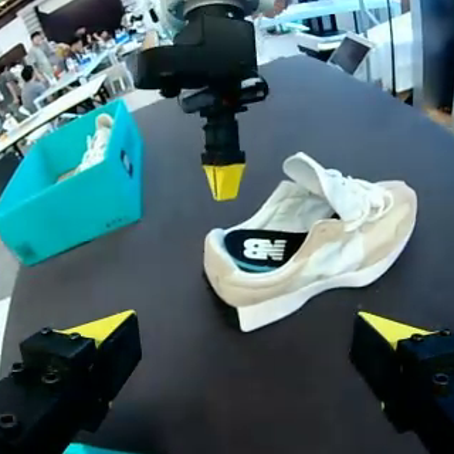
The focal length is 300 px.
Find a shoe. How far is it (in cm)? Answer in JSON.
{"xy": [331, 230], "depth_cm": 28.4}
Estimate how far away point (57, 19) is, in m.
4.729
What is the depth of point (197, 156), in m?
0.651
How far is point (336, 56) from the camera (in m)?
1.371
